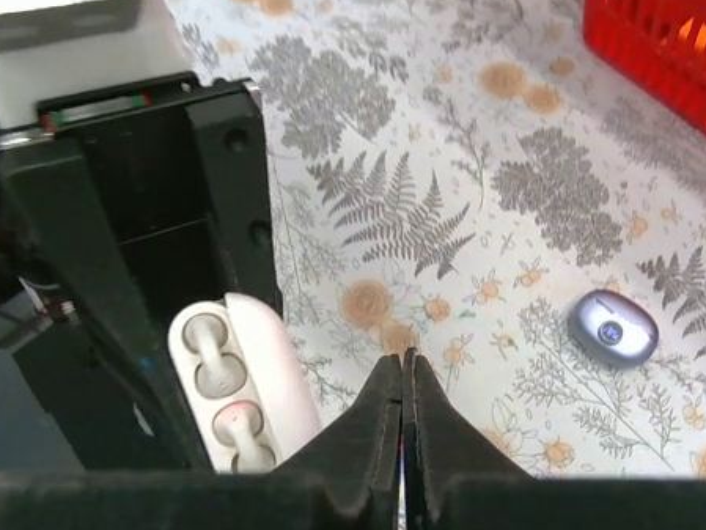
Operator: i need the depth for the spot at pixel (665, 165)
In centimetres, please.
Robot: It's roughly 49 centimeters from the lens.
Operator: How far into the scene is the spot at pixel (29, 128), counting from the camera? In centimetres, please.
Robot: 19 centimeters, roughly.
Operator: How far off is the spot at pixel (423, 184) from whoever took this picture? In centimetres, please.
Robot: I'd estimate 52 centimeters.
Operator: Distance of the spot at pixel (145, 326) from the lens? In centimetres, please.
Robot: Estimated at 20 centimeters.
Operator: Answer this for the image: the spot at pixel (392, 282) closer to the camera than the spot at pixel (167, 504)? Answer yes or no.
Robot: No
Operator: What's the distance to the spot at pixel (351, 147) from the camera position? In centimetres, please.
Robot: Somewhere near 55 centimeters.
